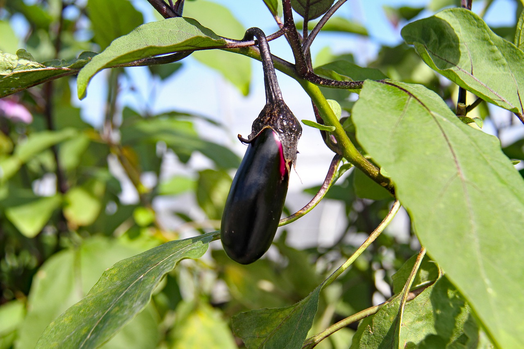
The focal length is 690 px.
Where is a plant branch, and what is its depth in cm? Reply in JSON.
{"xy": [343, 137], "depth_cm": 48.9}
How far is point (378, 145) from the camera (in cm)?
38.8
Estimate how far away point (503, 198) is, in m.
0.386
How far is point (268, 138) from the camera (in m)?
0.461
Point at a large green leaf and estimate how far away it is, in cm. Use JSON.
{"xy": [150, 46], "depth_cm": 40.8}
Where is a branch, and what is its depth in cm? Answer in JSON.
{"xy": [364, 244], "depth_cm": 49.6}
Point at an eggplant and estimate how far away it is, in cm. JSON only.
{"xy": [262, 172], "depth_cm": 45.9}
